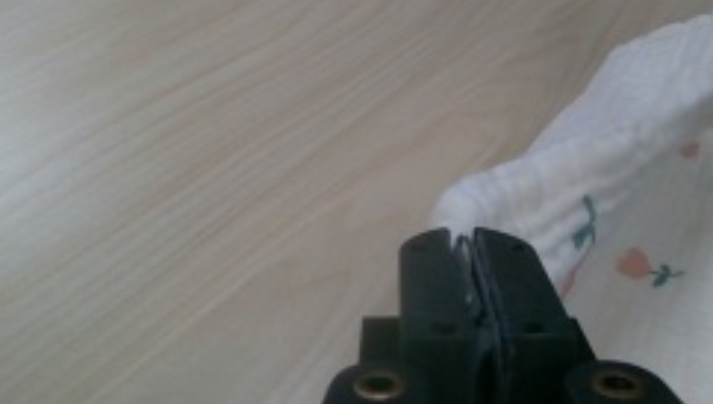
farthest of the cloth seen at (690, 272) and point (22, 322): the cloth seen at (690, 272)
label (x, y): no label in view
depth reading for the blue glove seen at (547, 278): not in view
